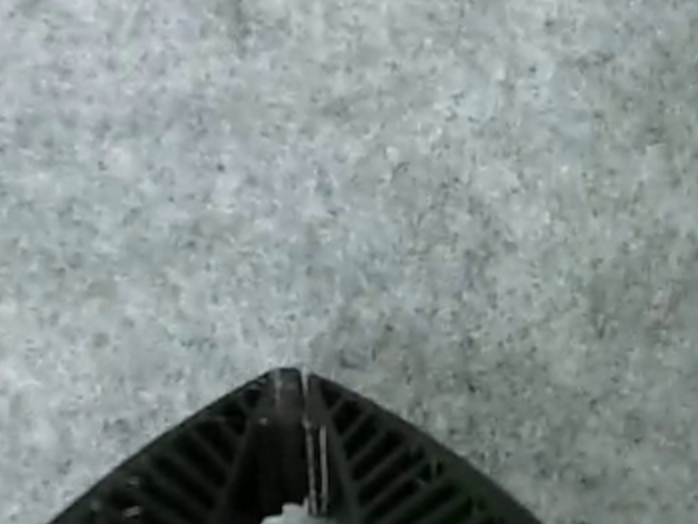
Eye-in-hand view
What distance separates point <591, 305> from point <409, 151>?
[A] 4 cm
[B] 2 cm

A

Looking at this photo, what's the depth of point <399, 409>?
[A] 26 cm
[B] 14 cm

B

Distance of point <591, 305> from the lens?
[A] 3 cm
[B] 2 cm
[C] 14 cm
[D] 7 cm

C

What's the spatial distance between point <37, 377> and point <217, 35>?
[A] 6 cm
[B] 4 cm

A

Range to point <639, 391>?
[A] 27 cm
[B] 19 cm
[C] 14 cm
[D] 10 cm

C

How far does the camera sit from point <37, 377>?
[A] 14 cm
[B] 6 cm

A

